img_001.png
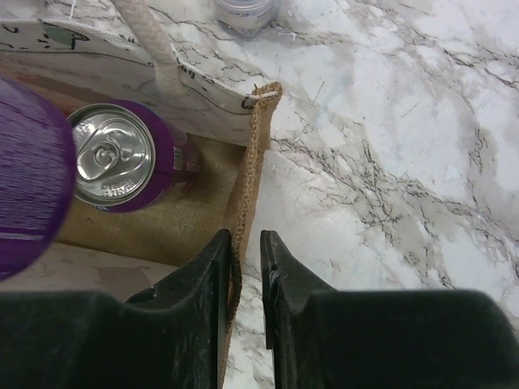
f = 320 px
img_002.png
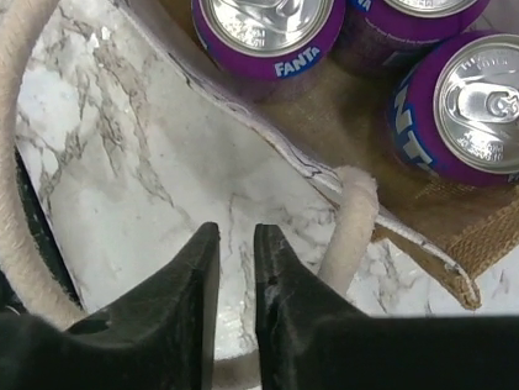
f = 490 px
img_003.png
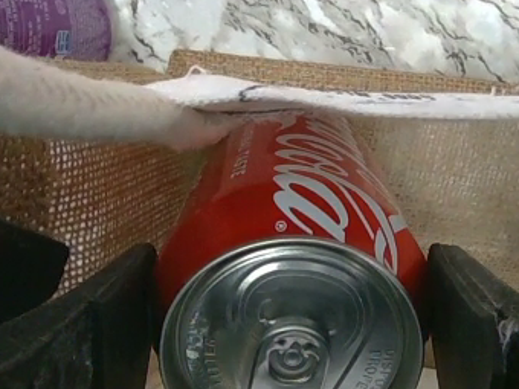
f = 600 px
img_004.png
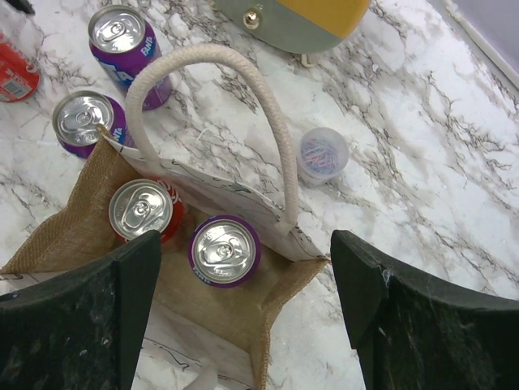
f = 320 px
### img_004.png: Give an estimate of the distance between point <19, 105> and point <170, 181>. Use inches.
~10.6 inches

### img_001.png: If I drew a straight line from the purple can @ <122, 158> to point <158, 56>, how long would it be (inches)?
~2.6 inches

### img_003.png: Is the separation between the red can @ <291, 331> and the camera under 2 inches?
No

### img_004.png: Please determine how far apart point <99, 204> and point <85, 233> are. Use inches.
~1.2 inches

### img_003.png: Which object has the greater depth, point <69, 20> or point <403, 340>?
Point <69, 20>

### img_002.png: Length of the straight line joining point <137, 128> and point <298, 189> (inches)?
~4.4 inches

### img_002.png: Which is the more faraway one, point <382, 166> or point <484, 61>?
Point <382, 166>

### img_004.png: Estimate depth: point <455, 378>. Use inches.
~2.5 inches

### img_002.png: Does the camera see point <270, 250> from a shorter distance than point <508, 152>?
Yes

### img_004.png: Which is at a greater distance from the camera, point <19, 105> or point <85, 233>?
Point <19, 105>

